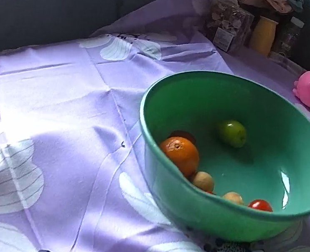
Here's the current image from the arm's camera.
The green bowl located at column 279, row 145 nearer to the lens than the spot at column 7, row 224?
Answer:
No.
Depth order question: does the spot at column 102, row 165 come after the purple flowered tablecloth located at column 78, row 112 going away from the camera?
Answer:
No.
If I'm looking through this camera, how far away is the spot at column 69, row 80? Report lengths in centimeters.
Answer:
38 centimeters.
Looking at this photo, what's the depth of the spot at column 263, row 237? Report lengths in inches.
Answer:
7 inches.
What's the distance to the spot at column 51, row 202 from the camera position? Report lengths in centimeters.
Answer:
21 centimeters.
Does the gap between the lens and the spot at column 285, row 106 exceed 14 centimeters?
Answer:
Yes.
